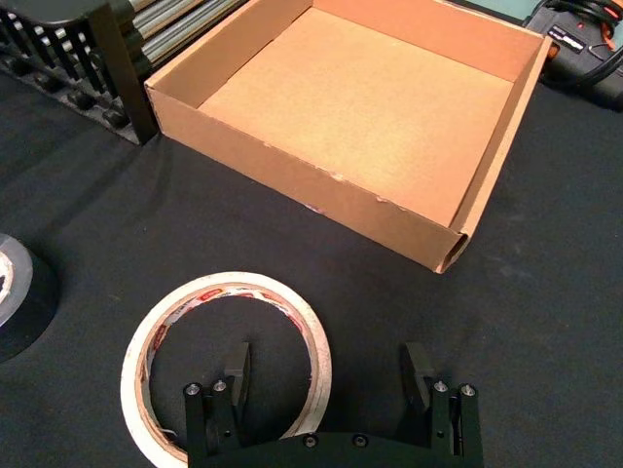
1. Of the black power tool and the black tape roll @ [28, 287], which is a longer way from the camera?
the black power tool
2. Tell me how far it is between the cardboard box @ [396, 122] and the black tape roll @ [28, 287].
approximately 236 millimetres
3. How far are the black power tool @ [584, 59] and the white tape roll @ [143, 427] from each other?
approximately 363 millimetres
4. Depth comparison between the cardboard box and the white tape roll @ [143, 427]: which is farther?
the cardboard box
